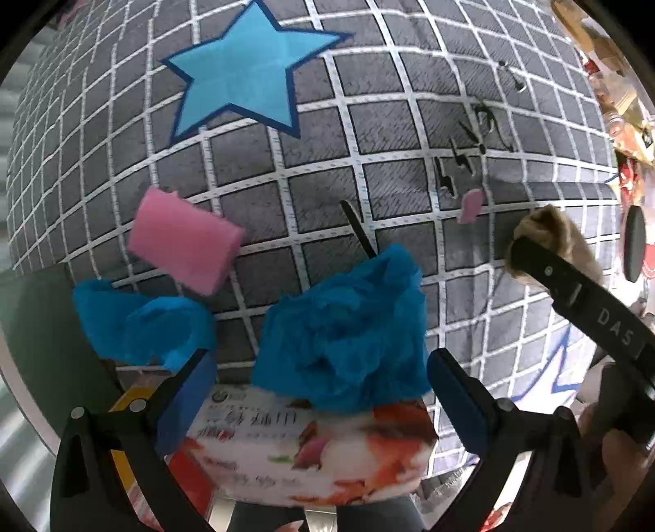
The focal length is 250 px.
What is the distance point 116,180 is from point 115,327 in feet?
0.362

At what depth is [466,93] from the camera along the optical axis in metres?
0.116

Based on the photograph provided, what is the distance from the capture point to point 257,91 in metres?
0.121

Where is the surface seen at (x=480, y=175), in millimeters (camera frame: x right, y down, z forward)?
(105, -69, 132)

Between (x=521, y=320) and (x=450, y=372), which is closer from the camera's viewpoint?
(x=450, y=372)

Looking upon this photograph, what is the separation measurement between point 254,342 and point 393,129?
6.47 inches

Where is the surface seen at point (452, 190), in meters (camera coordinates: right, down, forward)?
(0.083, -0.055, 0.136)

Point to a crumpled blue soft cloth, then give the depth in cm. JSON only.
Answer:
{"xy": [348, 327], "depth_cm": 12.2}

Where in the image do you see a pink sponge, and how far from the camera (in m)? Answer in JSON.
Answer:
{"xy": [184, 241], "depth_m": 0.126}

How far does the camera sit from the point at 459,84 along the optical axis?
0.114 m

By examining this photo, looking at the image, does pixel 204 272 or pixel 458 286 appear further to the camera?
pixel 458 286

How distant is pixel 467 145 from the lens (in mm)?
127

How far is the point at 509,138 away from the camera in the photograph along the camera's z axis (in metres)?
0.123

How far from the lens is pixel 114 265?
0.490 ft

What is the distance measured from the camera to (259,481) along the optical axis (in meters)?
0.122

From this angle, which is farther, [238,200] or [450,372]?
[238,200]

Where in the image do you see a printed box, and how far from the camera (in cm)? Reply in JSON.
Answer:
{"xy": [303, 446], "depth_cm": 11.6}

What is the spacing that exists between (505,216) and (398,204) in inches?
3.31

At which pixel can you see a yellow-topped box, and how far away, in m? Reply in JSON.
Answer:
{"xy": [141, 393], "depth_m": 0.149}

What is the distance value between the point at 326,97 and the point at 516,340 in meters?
0.236

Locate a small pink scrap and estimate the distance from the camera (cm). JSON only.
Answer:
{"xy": [469, 206], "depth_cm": 13.7}

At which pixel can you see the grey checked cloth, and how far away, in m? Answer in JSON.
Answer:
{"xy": [388, 134], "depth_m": 0.128}

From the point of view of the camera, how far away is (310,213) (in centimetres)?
14.2
